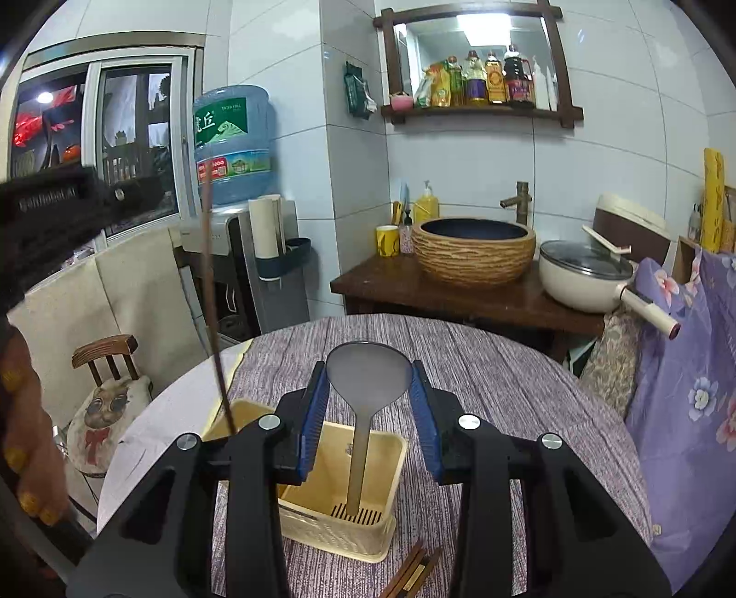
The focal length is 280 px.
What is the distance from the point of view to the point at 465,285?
0.719m

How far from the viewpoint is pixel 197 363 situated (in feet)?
3.107

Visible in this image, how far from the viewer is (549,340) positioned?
0.624 m

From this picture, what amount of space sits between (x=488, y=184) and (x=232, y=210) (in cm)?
87.2

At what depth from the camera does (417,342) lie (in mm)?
530

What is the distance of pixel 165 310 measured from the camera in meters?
0.814

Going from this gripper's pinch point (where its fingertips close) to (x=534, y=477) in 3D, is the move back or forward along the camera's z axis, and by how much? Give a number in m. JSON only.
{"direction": "back", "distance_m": 0.075}

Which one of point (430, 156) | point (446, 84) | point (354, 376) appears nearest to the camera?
point (354, 376)

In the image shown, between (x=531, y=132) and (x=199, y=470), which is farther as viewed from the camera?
(x=531, y=132)

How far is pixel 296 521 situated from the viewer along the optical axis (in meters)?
0.150

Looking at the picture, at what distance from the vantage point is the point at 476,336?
0.527 metres

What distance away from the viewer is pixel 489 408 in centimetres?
35.8

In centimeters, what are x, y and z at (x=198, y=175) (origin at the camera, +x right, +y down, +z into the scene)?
(-52.8, -37.8, 70.6)

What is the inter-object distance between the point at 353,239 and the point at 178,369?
0.813 meters

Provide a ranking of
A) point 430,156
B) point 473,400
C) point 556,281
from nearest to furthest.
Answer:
point 473,400 < point 556,281 < point 430,156

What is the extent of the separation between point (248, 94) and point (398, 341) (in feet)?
2.629

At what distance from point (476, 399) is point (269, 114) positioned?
1005 mm

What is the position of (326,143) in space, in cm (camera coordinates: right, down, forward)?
(-12.5, -45.1, 74.0)

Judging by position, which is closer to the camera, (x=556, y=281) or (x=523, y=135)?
(x=556, y=281)

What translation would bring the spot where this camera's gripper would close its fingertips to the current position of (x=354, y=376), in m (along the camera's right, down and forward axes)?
(-0.007, -0.004, -0.016)

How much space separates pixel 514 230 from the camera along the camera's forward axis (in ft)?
2.674

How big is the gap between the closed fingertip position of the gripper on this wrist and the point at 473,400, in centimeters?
31.2

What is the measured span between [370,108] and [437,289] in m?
0.619

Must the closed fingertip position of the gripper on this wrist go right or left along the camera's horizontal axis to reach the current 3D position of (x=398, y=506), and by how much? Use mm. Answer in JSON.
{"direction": "right", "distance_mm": 30}

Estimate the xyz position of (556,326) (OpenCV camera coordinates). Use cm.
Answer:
(44.8, 7.0, 56.8)

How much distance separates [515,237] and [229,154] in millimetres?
901

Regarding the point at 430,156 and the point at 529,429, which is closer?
the point at 529,429
